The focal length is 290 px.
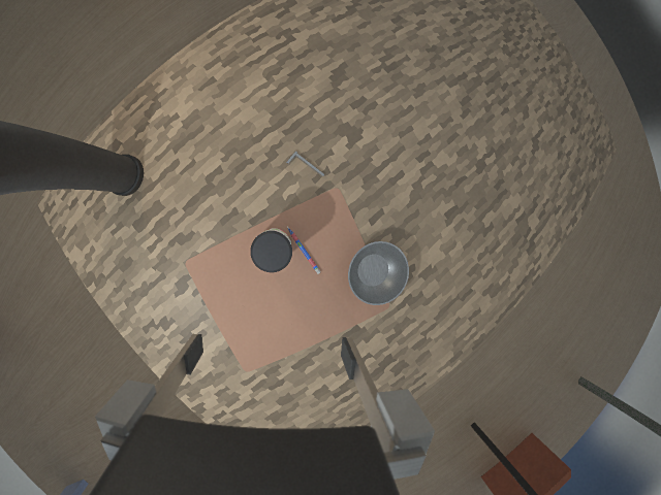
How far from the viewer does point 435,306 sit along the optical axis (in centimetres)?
62.9

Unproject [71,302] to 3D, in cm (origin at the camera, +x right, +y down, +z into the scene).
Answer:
(-163.1, 36.4, 129.3)

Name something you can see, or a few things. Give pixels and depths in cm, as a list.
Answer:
- bowl (378, 273): 59.3 cm
- pen (305, 252): 56.1 cm
- can (272, 251): 43.8 cm
- hex key (305, 161): 54.6 cm

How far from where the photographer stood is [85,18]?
107.1 cm

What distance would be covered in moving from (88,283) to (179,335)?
10.29 inches

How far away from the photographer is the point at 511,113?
621 millimetres

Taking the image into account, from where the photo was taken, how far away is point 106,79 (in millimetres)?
1195

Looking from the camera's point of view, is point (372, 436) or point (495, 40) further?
point (495, 40)

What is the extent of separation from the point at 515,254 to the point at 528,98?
446 millimetres

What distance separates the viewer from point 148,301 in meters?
0.529

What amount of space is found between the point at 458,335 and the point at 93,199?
91.7cm

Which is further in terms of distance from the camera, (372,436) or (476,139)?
(476,139)

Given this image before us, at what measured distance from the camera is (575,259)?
184.6 cm

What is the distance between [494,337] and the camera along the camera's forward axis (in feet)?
5.754

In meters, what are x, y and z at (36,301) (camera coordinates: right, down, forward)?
(-2.020, 0.392, 1.235)

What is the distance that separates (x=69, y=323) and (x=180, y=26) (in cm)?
206.8

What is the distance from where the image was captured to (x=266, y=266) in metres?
0.440

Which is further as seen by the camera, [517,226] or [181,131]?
[517,226]
